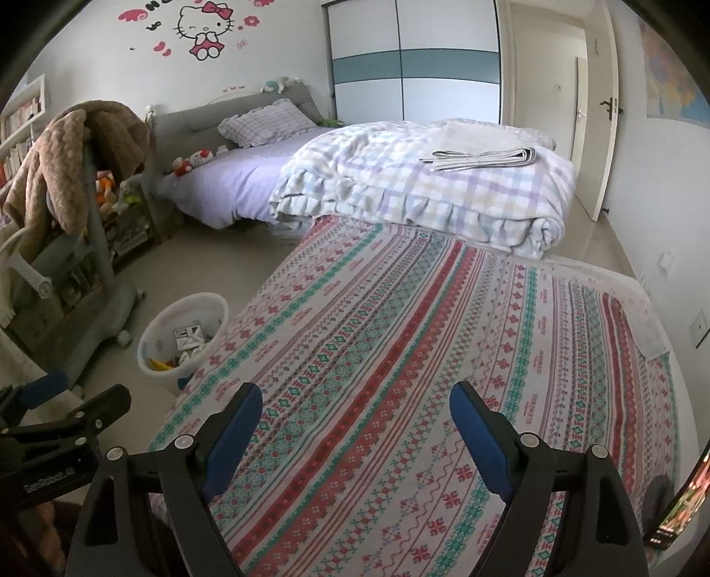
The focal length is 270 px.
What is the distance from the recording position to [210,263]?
3.626ft

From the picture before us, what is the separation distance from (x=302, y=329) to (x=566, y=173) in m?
0.526

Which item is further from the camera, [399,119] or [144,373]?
[399,119]

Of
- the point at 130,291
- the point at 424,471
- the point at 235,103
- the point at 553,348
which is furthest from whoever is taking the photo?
the point at 235,103

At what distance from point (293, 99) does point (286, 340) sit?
230.7 cm

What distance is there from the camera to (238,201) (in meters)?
0.877

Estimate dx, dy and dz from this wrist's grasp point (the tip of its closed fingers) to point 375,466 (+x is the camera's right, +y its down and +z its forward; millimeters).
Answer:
(15, 102, 89)

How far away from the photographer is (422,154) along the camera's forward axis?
44.7 cm

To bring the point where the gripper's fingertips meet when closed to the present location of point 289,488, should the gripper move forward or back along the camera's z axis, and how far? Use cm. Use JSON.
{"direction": "forward", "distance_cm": 7.4}

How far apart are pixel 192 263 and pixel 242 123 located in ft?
3.367

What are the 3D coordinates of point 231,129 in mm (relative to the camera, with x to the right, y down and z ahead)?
(-813, -1185, 1345)

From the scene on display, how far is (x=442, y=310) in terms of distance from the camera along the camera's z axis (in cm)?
36.0

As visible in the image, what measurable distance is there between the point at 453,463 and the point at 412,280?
27.1cm

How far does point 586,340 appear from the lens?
29.0 cm

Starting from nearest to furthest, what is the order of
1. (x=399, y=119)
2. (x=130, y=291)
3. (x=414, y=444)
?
(x=414, y=444) → (x=130, y=291) → (x=399, y=119)

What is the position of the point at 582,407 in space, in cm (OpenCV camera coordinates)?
(26.3, 11.1, 22.4)

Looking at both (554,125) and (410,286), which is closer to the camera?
(410,286)

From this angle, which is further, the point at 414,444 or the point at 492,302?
the point at 492,302

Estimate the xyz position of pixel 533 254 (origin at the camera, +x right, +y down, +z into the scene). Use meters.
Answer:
(0.321, -0.105, 0.417)

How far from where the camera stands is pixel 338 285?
41.0 centimetres

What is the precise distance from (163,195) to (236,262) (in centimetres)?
80.5

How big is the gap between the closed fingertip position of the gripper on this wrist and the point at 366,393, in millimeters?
155

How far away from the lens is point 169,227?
1.464 m

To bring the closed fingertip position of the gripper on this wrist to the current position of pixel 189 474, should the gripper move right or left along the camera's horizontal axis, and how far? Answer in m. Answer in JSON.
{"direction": "left", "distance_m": 0.047}

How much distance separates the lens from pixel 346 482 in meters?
0.208

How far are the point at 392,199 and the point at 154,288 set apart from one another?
113.9 centimetres

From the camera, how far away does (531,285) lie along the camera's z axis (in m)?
0.385
